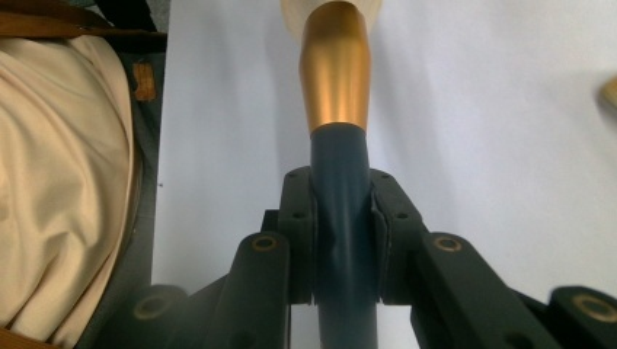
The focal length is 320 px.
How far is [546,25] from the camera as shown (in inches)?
7.19

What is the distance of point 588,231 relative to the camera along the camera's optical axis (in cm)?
15.4

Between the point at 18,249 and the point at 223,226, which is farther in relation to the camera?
the point at 18,249

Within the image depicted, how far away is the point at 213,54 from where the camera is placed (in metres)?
0.192

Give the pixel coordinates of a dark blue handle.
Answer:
[339, 218]

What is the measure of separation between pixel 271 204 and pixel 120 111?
8.00 inches

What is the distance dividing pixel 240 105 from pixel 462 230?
0.450 feet

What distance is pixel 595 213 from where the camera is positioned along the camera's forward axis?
0.512 feet

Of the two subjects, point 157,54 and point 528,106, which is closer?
point 528,106

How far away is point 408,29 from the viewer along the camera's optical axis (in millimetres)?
188

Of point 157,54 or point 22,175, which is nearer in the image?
point 22,175

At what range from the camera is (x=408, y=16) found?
0.190 metres

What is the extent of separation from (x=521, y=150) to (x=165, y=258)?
0.196 m

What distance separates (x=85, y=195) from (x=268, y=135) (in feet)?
0.534

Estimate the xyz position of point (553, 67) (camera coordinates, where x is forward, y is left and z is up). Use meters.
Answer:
(0.176, -0.138, 0.060)

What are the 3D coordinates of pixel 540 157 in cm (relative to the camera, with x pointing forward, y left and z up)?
(16.4, -12.2, 0.8)

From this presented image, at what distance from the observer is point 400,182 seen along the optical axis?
167 mm

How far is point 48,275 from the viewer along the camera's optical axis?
22.1 cm
